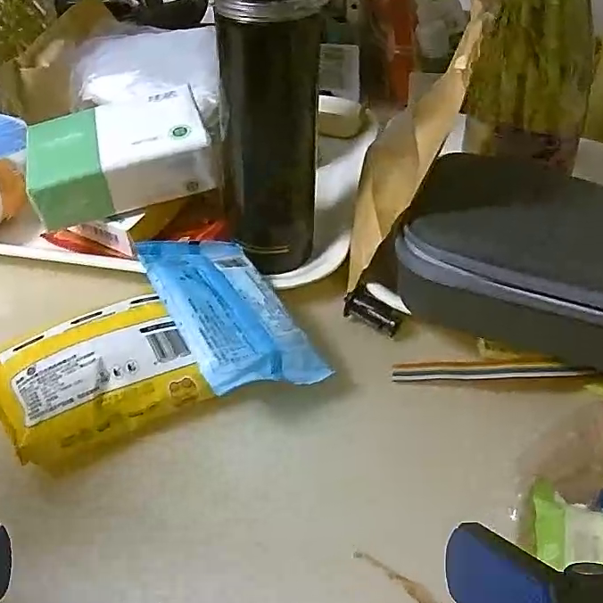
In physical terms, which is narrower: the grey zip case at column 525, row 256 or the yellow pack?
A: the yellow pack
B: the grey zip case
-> A
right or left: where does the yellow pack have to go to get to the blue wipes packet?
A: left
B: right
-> B
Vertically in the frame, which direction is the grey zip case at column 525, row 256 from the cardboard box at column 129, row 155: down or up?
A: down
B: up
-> A
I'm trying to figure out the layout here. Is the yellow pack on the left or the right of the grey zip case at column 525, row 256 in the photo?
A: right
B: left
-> B
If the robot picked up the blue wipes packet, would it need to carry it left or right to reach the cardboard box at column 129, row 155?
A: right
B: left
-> B
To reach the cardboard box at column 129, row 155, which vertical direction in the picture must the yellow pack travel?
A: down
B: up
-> B
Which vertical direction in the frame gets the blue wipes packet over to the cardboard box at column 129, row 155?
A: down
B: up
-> B
